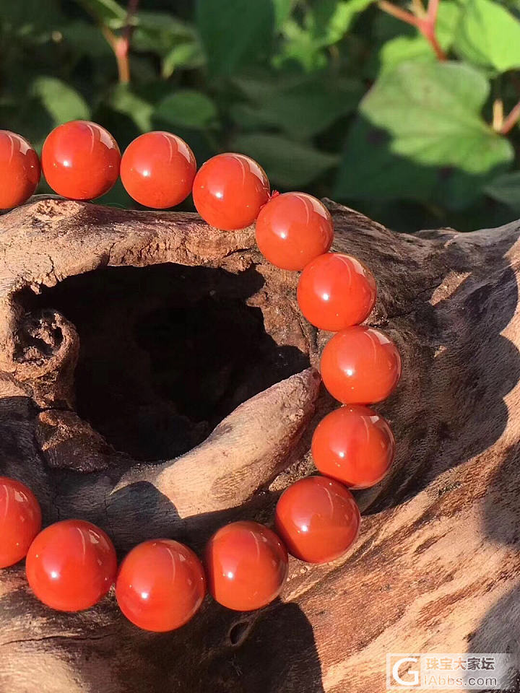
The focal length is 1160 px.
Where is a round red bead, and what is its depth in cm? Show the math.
Position in the image: (245, 565)
Endpoints: (245, 521), (246, 611)
Size in pixels = √((246 - 245)² + (611 - 521)²) = 90 px
Real size ≈ 1.2 cm
Distance = focal length · real size / size in pixels = 1160 · 1.2 / 90 = 15.5 cm
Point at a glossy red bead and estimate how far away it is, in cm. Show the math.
Position in the image: (71, 565)
Endpoints: (44, 603), (98, 527)
Size in pixels = √((98 - 44)² + (603 - 527)²) = 93 px
Real size ≈ 1.3 cm
Distance = focal length · real size / size in pixels = 1160 · 1.3 / 93 = 16.2 cm
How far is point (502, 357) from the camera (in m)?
0.182
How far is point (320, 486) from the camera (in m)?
0.163
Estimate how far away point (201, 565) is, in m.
0.160
